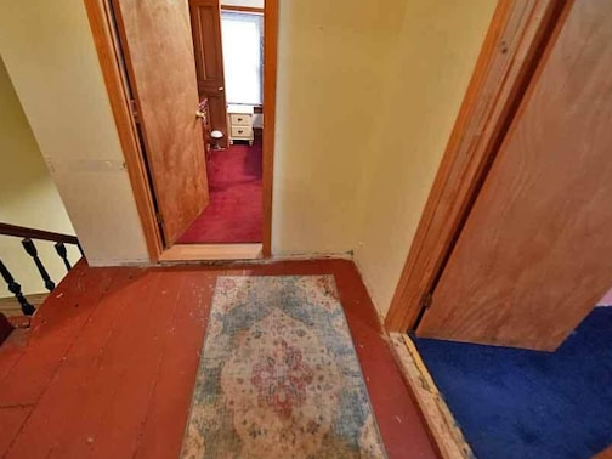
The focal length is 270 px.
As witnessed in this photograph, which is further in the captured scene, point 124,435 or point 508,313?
point 508,313

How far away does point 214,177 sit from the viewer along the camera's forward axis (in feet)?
10.6

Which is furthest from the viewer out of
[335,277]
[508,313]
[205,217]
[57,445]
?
[205,217]

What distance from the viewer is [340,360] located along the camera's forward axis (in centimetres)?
140

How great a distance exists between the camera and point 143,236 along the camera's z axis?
69.6 inches

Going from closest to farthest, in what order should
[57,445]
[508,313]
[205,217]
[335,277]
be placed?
[57,445] < [508,313] < [335,277] < [205,217]

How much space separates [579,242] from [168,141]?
216cm

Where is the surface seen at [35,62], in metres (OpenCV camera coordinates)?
(-1.27, -0.78, 1.18)

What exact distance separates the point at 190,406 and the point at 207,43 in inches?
159

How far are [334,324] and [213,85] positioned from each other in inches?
146

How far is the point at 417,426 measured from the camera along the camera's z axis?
3.93 ft

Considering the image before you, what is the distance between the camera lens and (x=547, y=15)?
73 centimetres

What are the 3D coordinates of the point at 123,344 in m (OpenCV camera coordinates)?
(-0.94, 0.59, 1.39)

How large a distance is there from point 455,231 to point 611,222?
494mm

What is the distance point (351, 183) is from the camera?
1774 millimetres

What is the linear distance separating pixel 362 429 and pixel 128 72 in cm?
201

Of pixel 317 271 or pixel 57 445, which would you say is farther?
pixel 317 271

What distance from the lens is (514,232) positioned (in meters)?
1.07

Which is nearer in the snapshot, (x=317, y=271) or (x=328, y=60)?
(x=328, y=60)

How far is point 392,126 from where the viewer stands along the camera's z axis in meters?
1.41

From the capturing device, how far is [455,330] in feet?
4.62

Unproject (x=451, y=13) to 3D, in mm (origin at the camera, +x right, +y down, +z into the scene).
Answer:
(511, -768, 967)

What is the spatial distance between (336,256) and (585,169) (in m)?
1.38
